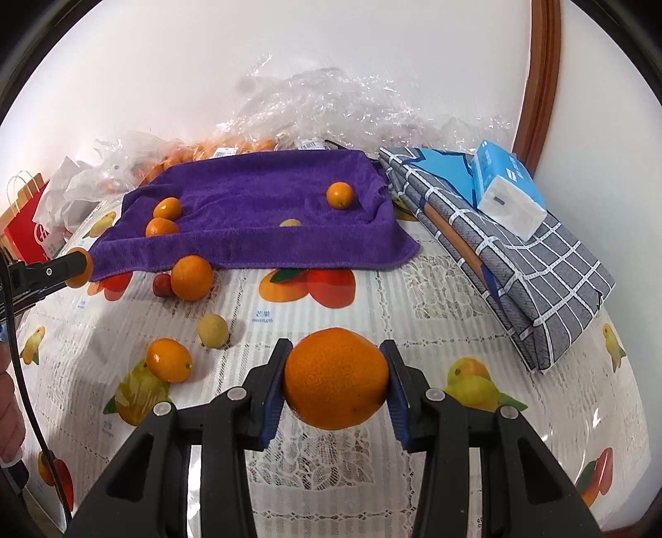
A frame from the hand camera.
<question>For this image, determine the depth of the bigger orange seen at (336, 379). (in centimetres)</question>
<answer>8.5 cm</answer>
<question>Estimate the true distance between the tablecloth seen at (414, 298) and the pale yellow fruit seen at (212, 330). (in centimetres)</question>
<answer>16.4 cm</answer>
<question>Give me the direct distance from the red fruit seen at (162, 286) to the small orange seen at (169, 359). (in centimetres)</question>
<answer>8.4 cm</answer>
